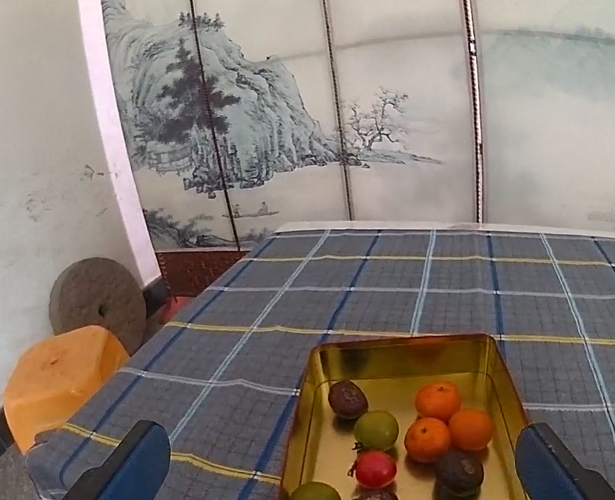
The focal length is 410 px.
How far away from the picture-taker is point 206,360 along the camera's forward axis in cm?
47.2

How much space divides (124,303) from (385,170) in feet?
4.009

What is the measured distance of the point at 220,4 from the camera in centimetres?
127.1

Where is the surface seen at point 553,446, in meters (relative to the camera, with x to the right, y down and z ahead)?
(0.060, 0.047, 0.079)

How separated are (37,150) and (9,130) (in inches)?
6.30

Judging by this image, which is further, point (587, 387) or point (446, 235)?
point (446, 235)

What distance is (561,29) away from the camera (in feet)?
2.527

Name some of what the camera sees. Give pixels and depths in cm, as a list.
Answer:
- round millstone (99, 306): 155.5 cm
- plaid-covered table (473, 293): 51.8 cm
- painted folding screen (473, 85): 93.8 cm
- orange stool (62, 380): 74.9 cm

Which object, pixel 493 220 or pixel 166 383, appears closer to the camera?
pixel 166 383

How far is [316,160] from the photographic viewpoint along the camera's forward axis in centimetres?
140.3

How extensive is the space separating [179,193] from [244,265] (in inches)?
42.29

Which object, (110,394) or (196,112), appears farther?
(196,112)

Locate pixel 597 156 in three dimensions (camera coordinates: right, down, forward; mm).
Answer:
(740, -270, 855)

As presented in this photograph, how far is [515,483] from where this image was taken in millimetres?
244

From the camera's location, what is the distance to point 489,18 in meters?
0.840

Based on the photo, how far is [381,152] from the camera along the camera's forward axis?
1.243 metres

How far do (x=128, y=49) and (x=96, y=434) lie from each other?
1.605 meters

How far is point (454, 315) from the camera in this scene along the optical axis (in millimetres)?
478
